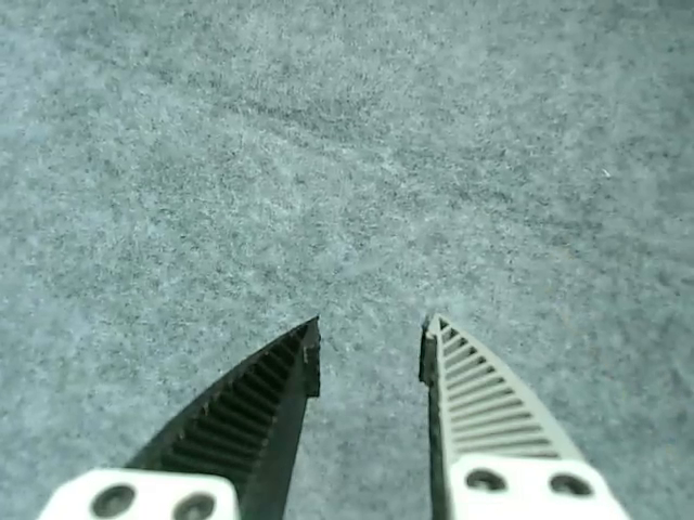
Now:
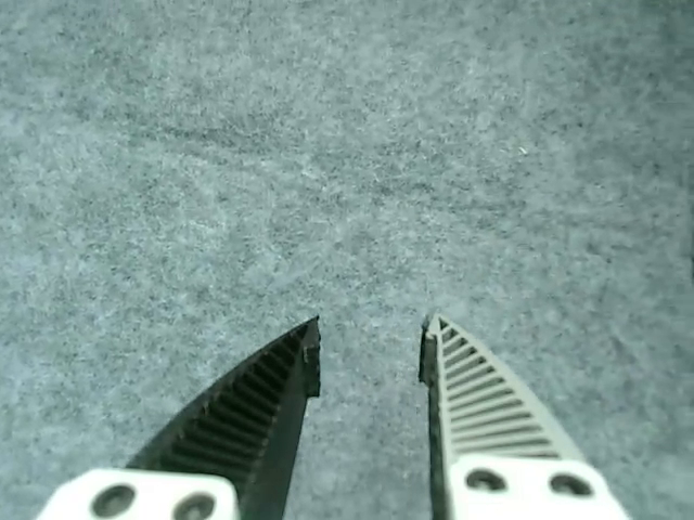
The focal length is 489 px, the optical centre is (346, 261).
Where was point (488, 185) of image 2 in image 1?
[567, 203]
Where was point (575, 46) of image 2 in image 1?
[671, 74]
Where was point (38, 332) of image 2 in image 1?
[101, 289]
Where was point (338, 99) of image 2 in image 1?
[428, 96]
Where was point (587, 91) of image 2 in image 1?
[677, 122]
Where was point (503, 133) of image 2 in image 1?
[588, 153]
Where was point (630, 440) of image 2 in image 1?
[677, 472]
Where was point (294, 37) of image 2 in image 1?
[390, 27]
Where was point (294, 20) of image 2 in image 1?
[391, 9]
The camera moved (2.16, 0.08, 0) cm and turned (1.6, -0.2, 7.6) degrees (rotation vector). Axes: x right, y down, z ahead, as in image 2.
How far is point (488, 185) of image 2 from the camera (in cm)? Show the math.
Match in image 1: (567, 203)
Lens distortion: small
Without the rotation = (567, 203) rotated by (-1.6, 0.2, -7.6) degrees = (560, 188)
Parallax in x = 560 - 488 = 72 px
Pixels from centre = 560 - 346 = 214 px
Depth = (focal length * move right - pixels from centre * move ahead) / parallax = (489 * 2.16 - 214 * 0) / 72 = (1056.24 - 0) / 72 = 1056.24 / 72 = 14.7 cm
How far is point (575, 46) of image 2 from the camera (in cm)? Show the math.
Match in image 1: (671, 74)
Lens distortion: small
Without the rotation = (671, 74) rotated by (-1.6, 0.2, -7.6) degrees = (643, 48)
Parallax in x = 643 - 575 = 68 px
Pixels from centre = 643 - 346 = 297 px
Depth = (focal length * move right - pixels from centre * move ahead) / parallax = (489 * 2.16 - 297 * 0) / 68 = (1056.24 - 0) / 68 = 1056.24 / 68 = 15.5 cm
